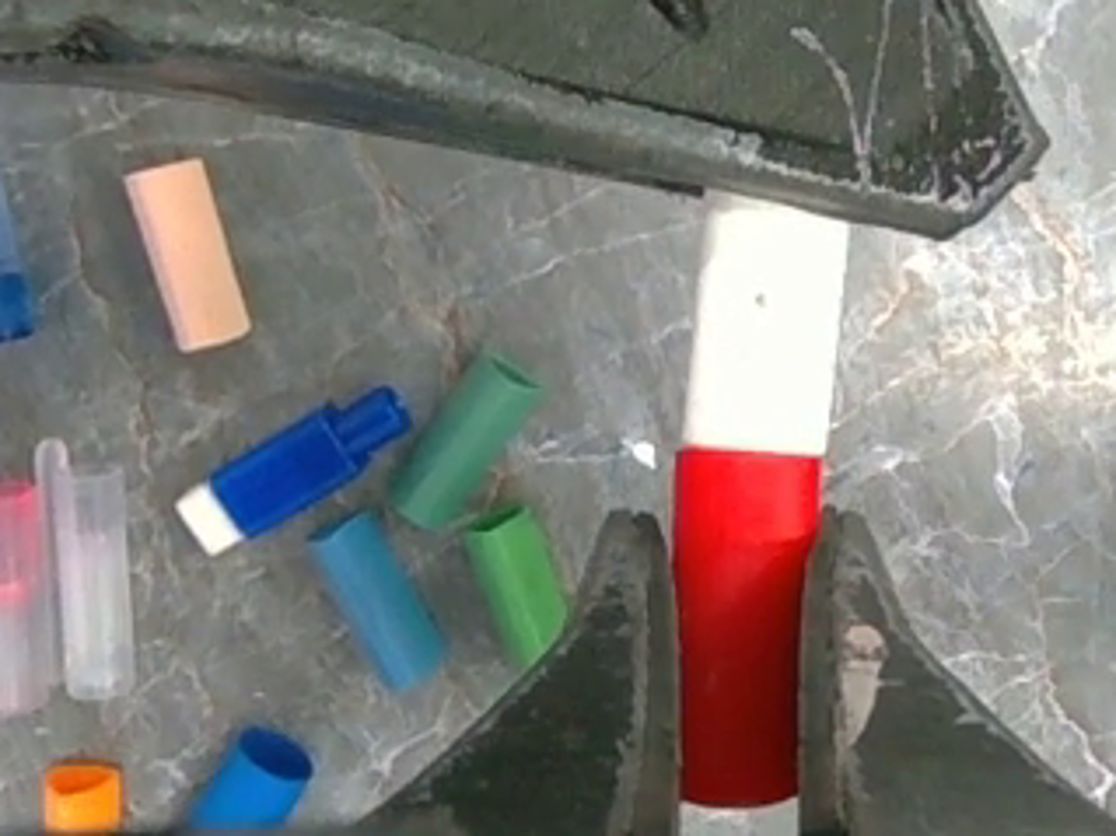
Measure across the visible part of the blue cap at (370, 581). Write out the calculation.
Real size ≈ 3.0 cm
Endpoints: (339, 523), (421, 678)
Apparent size = √((421 − 339)² + (678 − 523)²) = 175 px
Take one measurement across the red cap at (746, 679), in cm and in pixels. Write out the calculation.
Real size ≈ 2.9 cm
Endpoints: (746, 452), (746, 806)
Apparent size = 806 − 452 = 354 px
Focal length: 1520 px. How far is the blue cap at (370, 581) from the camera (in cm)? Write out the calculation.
Depth = focal length × real size / apparent size = 1520 × 3.0 / 175 = 26.1 cm
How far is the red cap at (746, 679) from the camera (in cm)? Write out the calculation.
Depth = focal length × real size / apparent size = 1520 × 2.9 / 354 = 12.5 cm
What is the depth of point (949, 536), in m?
0.27
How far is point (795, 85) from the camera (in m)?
0.12
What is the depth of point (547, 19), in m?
0.11
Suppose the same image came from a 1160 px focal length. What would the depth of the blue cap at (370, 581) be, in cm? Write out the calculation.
Depth = focal length × real size / apparent size = 1160 × 3.0 / 175 = 19.9 cm
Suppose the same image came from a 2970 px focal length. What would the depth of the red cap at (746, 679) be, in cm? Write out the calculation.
Depth = focal length × real size / apparent size = 2970 × 2.9 / 354 = 24.3 cm
